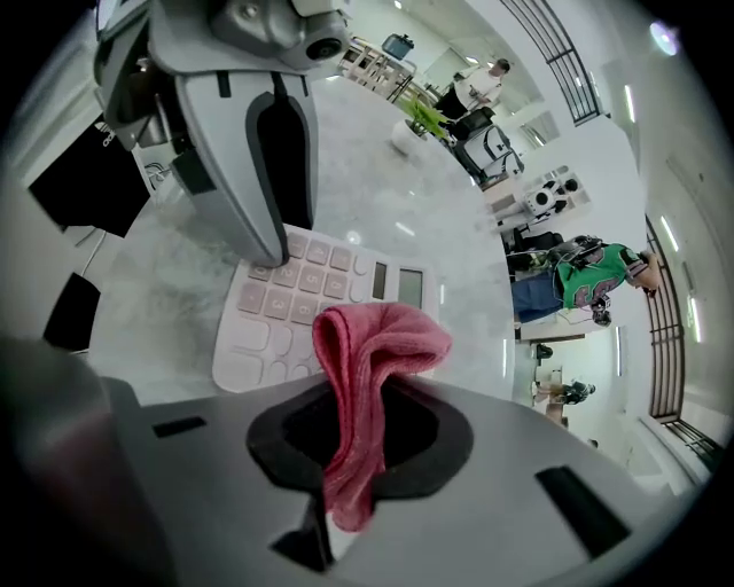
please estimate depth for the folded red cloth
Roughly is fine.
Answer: It's about 8 cm away.
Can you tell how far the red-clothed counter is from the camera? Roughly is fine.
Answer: I don't see any red-clothed counter in this image.
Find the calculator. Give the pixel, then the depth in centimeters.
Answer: [281, 306], 10 cm
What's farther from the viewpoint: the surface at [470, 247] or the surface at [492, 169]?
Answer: The more distant is the surface at [492, 169].
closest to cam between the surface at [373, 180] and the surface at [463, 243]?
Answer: That's the surface at [373, 180].
